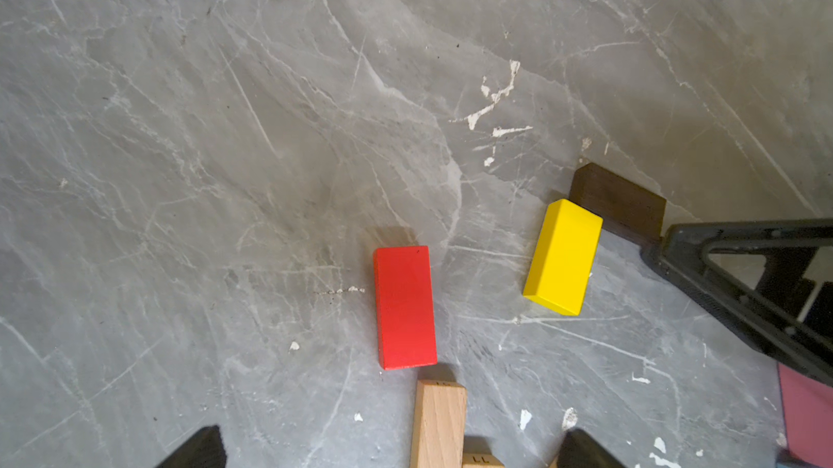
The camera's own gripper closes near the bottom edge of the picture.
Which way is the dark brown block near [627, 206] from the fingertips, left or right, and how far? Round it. Something like 15 cm right.
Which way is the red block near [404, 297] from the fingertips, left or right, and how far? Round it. Something like 1 cm right.
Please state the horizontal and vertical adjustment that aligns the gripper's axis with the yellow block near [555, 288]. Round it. It's 10 cm right and 2 cm down.
